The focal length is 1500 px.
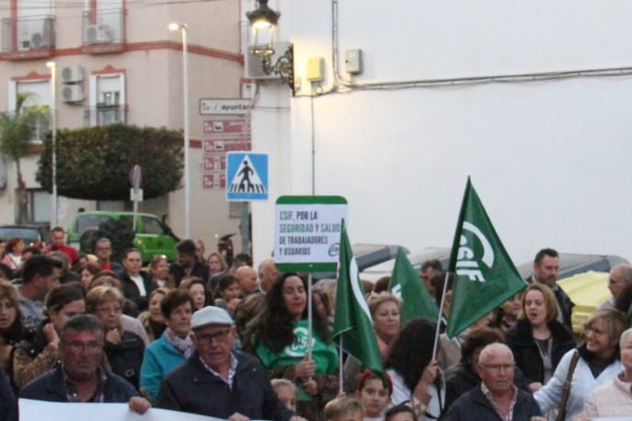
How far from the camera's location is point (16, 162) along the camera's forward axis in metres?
47.9

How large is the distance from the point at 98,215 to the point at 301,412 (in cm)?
2870

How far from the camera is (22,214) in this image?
4814 cm

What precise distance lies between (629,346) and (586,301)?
264 inches

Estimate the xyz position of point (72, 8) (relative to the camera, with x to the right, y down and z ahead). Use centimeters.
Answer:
(-771, -642, 4874)

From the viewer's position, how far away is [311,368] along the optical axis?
895 cm

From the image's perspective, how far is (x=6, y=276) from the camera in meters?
13.1

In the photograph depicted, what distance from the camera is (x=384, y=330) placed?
9658 mm

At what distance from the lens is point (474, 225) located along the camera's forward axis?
876 centimetres

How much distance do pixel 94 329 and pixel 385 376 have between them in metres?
2.17

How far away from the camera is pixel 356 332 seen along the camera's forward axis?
8.21m

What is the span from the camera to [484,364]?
7.07 m

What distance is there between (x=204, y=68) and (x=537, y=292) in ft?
126

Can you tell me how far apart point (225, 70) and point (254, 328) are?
39.3 m

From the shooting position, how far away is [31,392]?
6.64m

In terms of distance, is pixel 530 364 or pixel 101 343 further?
pixel 530 364

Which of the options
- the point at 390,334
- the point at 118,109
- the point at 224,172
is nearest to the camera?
the point at 390,334

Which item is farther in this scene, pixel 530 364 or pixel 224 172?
pixel 224 172

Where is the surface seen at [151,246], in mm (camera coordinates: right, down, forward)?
(-3600, 789, 33281)

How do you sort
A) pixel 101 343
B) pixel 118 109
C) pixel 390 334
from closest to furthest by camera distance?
pixel 101 343
pixel 390 334
pixel 118 109

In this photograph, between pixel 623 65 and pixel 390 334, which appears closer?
pixel 390 334

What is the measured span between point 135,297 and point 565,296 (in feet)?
15.3

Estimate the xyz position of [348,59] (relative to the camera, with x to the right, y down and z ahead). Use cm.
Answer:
(52, -236, 2360)
